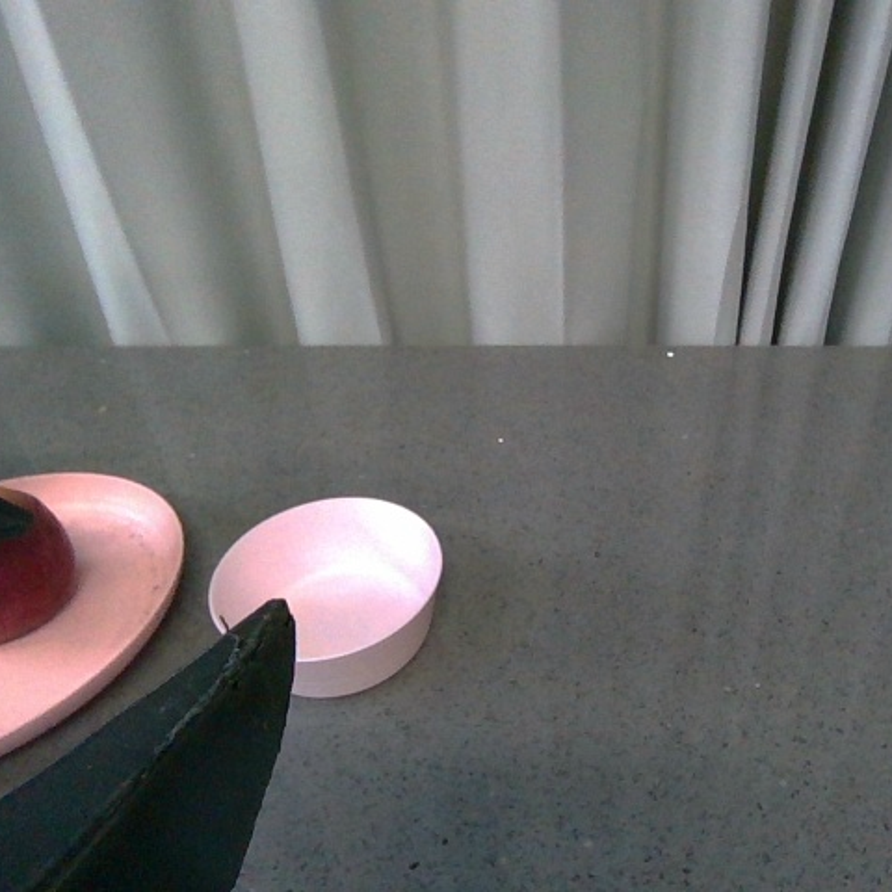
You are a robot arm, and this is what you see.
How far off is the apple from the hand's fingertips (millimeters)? Roughly 412 mm.
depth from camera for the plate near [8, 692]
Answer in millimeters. The depth is 371 mm.
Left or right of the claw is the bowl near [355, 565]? That's left.
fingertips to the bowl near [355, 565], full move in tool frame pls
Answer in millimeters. The fingertips will meet the bowl near [355, 565] after a gripper-frame move of 119 mm left, 209 mm down and 273 mm forward.
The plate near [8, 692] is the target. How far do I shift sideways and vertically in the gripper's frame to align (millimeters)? It's 278 mm left and 220 mm down in the gripper's frame.
